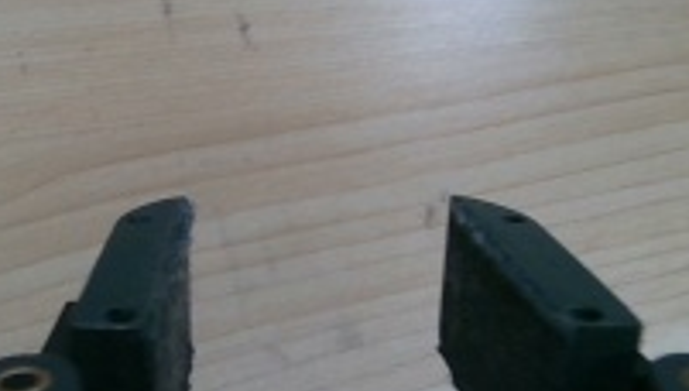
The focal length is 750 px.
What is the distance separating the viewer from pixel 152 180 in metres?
0.18

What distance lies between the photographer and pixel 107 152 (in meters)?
0.18

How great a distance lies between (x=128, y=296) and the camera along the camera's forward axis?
76 mm

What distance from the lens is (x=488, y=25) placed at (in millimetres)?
236

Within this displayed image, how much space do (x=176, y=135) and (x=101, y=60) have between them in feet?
0.12

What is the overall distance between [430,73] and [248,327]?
0.318 feet

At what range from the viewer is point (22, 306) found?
0.15 meters

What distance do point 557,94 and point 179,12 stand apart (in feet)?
0.36

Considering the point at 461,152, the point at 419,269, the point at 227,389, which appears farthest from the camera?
the point at 461,152

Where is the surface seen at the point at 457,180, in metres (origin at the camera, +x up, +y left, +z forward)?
(0.004, -0.028, 0.195)

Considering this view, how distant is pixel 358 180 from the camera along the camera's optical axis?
190 mm

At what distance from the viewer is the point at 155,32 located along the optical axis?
0.694ft

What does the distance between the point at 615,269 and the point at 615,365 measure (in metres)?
0.12

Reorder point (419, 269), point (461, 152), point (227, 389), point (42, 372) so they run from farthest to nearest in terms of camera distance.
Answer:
point (461, 152) → point (419, 269) → point (227, 389) → point (42, 372)

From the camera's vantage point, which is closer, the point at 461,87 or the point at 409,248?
the point at 409,248

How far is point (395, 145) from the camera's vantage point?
199 mm

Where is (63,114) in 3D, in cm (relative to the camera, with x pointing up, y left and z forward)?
(2.1, 7.4, 18.7)

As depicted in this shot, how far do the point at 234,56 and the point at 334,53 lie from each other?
2.9cm

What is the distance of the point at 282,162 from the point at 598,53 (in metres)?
0.11

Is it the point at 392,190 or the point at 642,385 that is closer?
the point at 642,385

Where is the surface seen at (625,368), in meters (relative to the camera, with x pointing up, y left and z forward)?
(-0.017, -0.027, 0.076)

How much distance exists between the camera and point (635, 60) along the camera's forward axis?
23.6 centimetres

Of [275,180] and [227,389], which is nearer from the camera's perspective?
[227,389]
